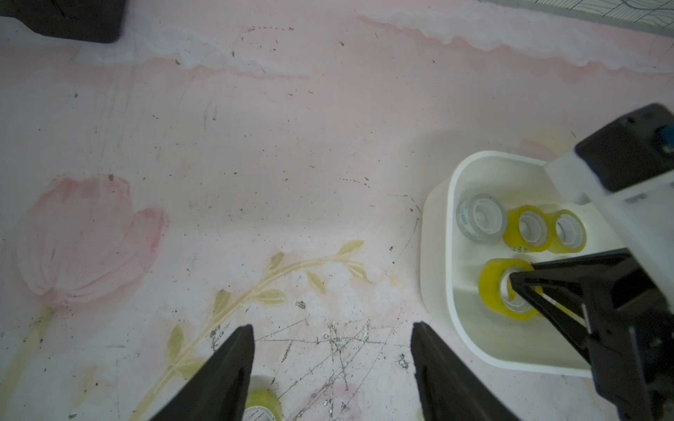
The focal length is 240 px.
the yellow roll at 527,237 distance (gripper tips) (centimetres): 27.2
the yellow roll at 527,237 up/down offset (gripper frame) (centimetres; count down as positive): 6.0
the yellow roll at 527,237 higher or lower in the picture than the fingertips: higher
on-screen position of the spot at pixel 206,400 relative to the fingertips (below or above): below
